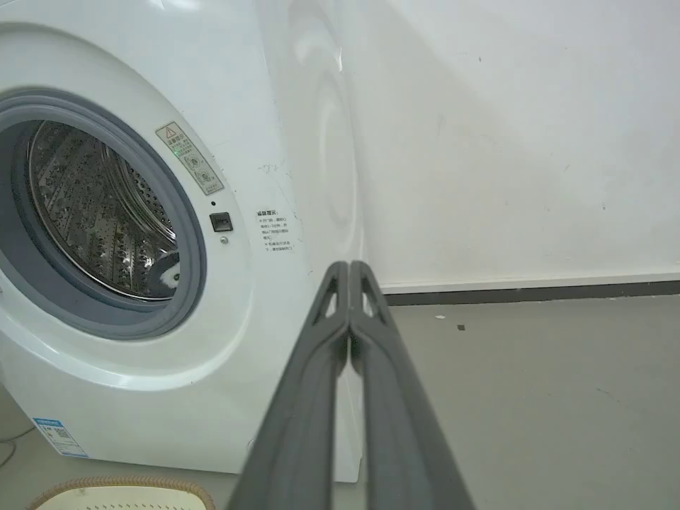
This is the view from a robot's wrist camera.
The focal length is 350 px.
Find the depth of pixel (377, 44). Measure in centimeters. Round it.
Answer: About 72 centimeters.
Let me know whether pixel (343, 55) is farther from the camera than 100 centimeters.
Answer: No.
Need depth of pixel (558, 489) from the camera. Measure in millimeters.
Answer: About 524 millimeters.
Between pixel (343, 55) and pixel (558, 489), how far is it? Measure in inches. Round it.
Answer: About 35 inches.
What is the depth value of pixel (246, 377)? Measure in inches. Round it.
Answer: About 19 inches.
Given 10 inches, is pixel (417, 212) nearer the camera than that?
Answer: No.
